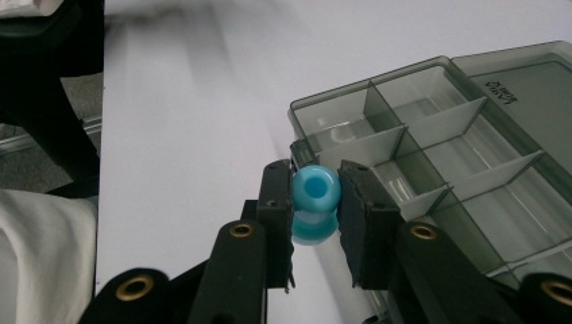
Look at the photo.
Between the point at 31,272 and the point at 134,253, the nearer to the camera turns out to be the point at 134,253.
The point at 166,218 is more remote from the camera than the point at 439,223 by 1.2 inches.
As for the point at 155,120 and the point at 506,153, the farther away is the point at 155,120.
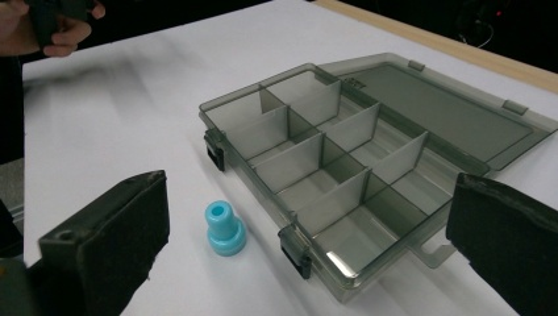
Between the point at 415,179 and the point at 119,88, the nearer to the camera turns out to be the point at 415,179.
